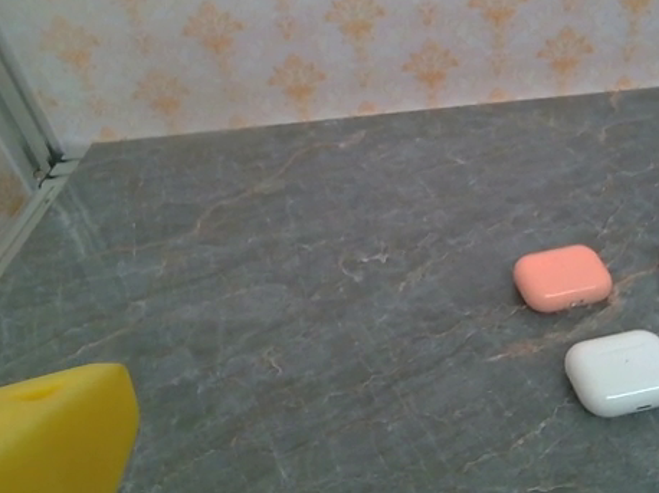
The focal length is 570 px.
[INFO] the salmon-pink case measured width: 4.1 cm.
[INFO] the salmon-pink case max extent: 6.0 cm.
